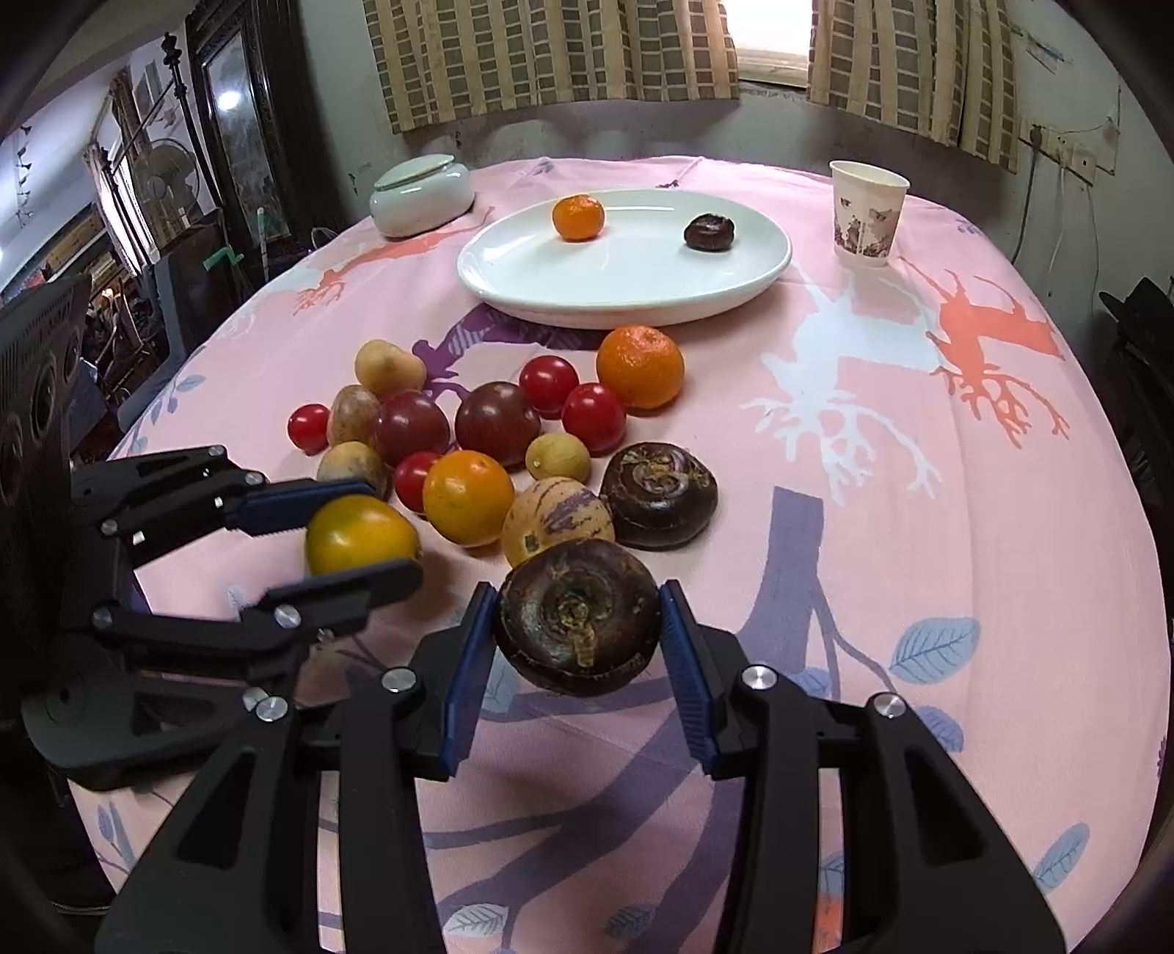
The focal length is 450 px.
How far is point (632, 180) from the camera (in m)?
0.464
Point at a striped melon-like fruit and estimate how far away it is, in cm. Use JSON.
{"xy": [556, 511], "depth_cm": 14.9}
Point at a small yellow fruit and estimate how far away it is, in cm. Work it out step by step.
Location: (552, 455)
Edges: (525, 454), (590, 458)
Size in the image = sqrt((590 - 525)^2 + (458 - 454)^2) = 65 px
Actual size: about 2.8 cm
Distance = focal length * actual size / size in the image = 450 * 2.8 / 65 = 19.4 cm
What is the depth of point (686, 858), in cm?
10.2
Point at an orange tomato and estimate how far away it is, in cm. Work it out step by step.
Location: (467, 485)
Edges: (450, 540), (483, 453)
Size in the image = sqrt((483 - 450)^2 + (540 - 453)^2) = 93 px
Actual size: about 3.6 cm
Distance = focal length * actual size / size in the image = 450 * 3.6 / 93 = 17.4 cm
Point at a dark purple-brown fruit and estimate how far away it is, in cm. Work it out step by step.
Location: (577, 624)
Edges: (499, 600), (658, 632)
Size in the image = sqrt((658 - 499)^2 + (632 - 600)^2) = 162 px
Actual size: about 4.0 cm
Distance = focal length * actual size / size in the image = 450 * 4.0 / 162 = 11.1 cm
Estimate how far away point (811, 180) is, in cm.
43.2
